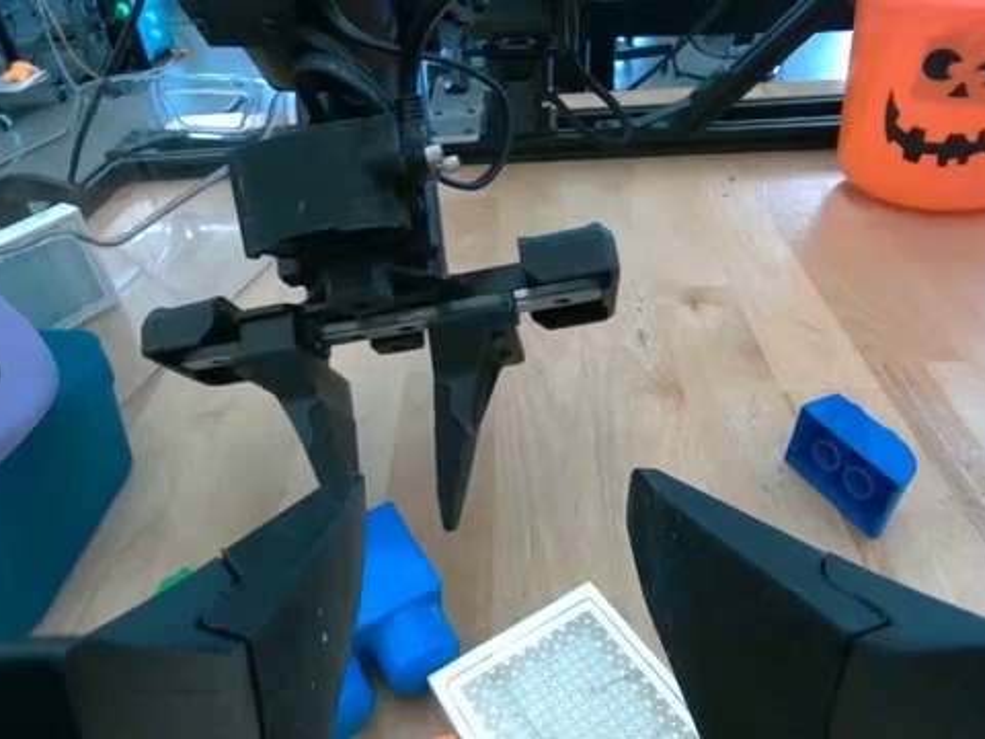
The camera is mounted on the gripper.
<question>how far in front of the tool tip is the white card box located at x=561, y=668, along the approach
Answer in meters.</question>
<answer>0.067 metres</answer>
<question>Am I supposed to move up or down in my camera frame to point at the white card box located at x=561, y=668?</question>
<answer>down</answer>
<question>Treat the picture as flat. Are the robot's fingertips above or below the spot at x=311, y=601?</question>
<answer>above</answer>
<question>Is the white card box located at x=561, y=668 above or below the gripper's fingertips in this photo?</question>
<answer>below</answer>
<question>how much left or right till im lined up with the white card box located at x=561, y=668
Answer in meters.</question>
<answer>0.030 metres right</answer>
